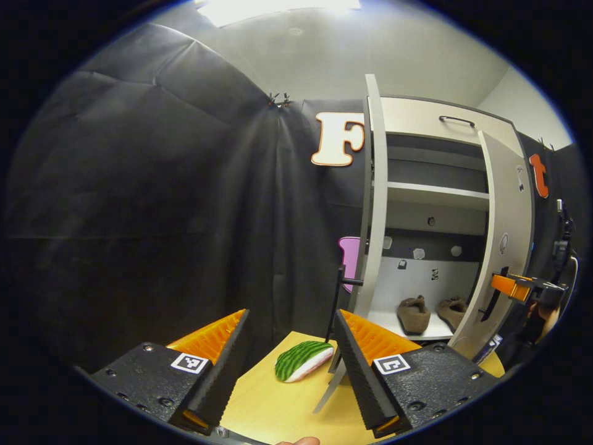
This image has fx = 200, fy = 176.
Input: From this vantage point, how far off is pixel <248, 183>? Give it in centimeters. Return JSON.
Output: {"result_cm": 70.2}
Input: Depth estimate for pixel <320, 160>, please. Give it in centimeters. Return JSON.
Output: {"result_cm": 84.4}
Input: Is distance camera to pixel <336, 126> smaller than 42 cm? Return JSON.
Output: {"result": false}
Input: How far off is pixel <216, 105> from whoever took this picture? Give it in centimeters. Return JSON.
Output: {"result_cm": 50.4}
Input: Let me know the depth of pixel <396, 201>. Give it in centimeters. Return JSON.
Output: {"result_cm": 65.3}
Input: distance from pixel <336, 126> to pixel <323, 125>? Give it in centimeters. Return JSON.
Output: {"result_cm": 6.4}
